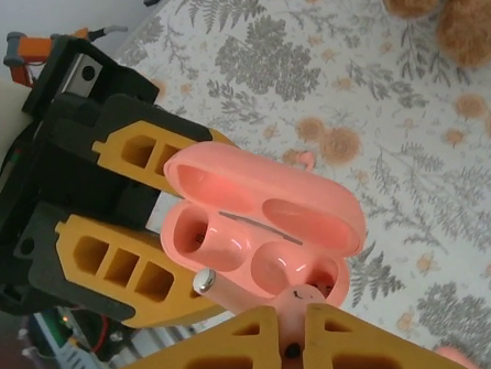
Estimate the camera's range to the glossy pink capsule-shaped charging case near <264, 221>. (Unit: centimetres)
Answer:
12.5
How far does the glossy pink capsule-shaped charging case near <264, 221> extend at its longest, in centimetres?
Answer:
5.4
